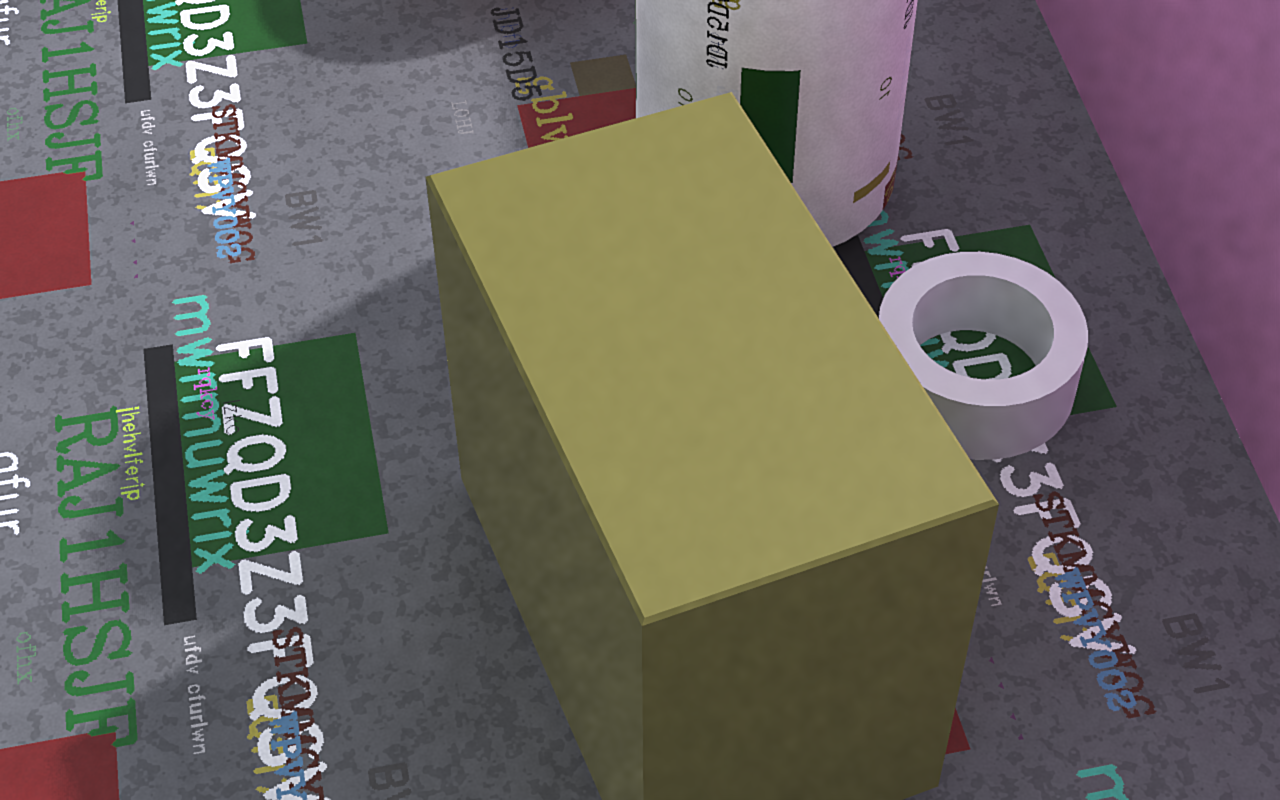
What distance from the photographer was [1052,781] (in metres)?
0.405

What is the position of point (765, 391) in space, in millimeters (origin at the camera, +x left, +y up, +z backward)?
(-22, 1, -347)

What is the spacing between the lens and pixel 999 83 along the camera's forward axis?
0.540m

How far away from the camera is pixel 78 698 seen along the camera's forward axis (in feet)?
1.374

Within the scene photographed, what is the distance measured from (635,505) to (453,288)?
0.257 feet

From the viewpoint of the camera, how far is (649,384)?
34.8 centimetres

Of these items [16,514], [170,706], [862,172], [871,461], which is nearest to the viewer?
[871,461]

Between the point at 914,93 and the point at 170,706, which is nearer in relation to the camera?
the point at 170,706

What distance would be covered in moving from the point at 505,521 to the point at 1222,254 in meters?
0.175

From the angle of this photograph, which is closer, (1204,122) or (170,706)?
(170,706)

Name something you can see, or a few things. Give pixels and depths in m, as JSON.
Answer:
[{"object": "box", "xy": [705, 467], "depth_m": 0.336}]

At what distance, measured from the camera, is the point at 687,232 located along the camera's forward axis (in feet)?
1.219

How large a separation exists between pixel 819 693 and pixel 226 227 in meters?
0.224

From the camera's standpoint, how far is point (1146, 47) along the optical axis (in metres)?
0.486

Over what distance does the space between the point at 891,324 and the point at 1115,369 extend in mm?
58

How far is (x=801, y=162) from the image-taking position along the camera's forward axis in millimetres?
467

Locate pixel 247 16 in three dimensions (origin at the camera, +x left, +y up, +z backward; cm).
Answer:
(10.9, 10.6, -56.0)

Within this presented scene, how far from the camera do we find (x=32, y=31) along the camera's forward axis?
0.556 meters
